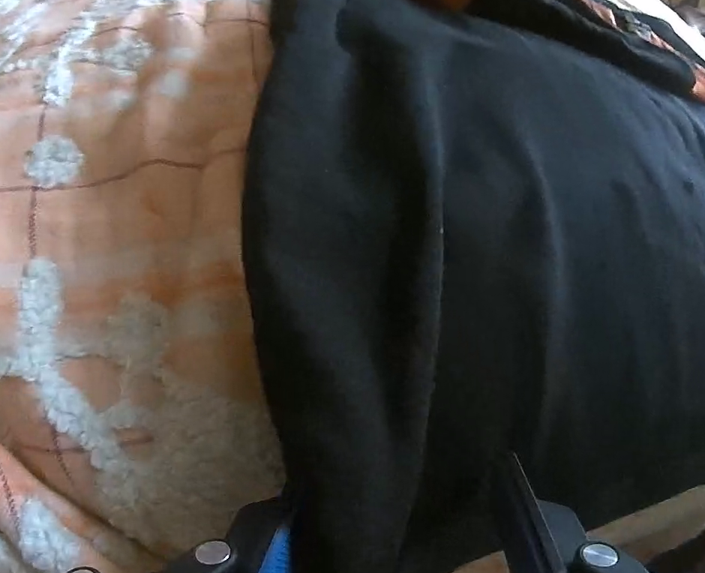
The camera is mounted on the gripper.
Report the depth value at the large black garment located at (557, 216).
A. 13.0 cm
B. 9.3 cm
-> A. 13.0 cm
Report the depth value at the surface at (397, 504).
A. 8.8 cm
B. 4.9 cm
-> A. 8.8 cm
Report the depth value at the surface at (514, 488).
A. 4.4 cm
B. 2.2 cm
C. 18.1 cm
D. 8.9 cm
-> D. 8.9 cm
Report the depth value at the surface at (622, 358).
A. 6.1 cm
B. 12.9 cm
-> B. 12.9 cm
Report the depth value at the surface at (279, 97).
A. 48.9 cm
B. 11.0 cm
C. 5.2 cm
D. 23.2 cm
-> B. 11.0 cm
Report the depth value at the surface at (487, 400).
A. 11.2 cm
B. 102.7 cm
C. 49.1 cm
D. 23.4 cm
-> A. 11.2 cm
5 cm — is the surface at (131, 555) closer than that to the camera?
A. Yes
B. No
-> B. No
